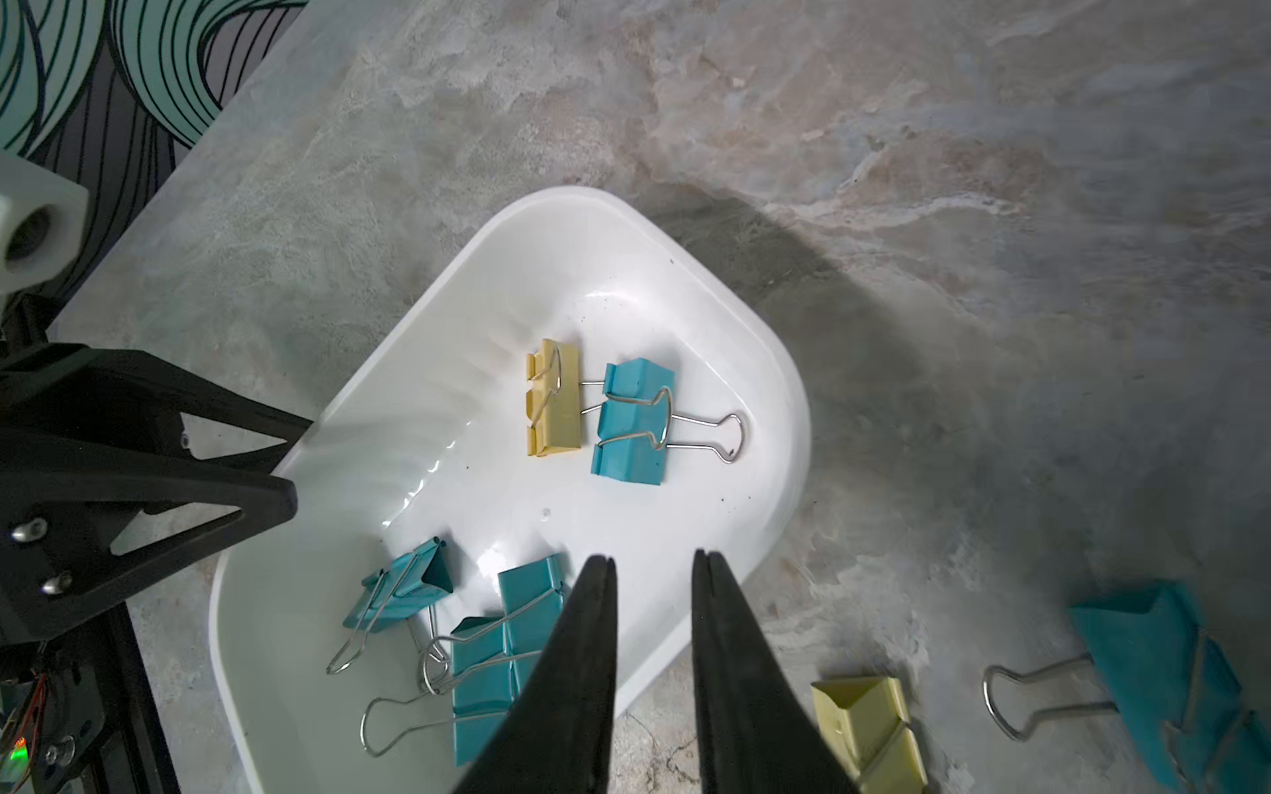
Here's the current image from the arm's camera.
**Would pushing the yellow clip at pixel (553, 415) to the right, as seen from the camera, move it toward the teal binder clip at pixel (1167, 635)? Return JSON.**
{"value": "yes"}

**If this photo were flipped vertically, which side would the teal binder clip at pixel (1167, 635) be on, left or right? Return JSON.**
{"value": "right"}

